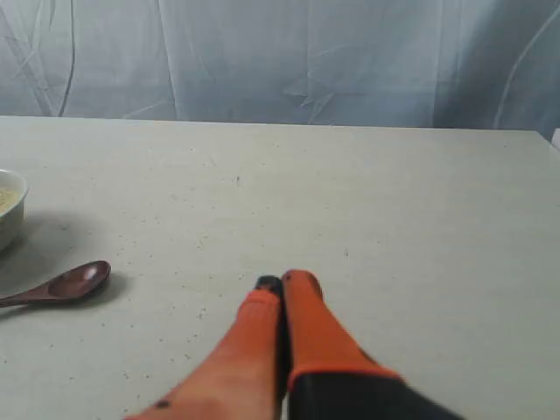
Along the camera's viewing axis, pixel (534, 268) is 16 inches out.
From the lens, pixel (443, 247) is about 17 inches away.
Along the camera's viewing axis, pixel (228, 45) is 29 inches out.
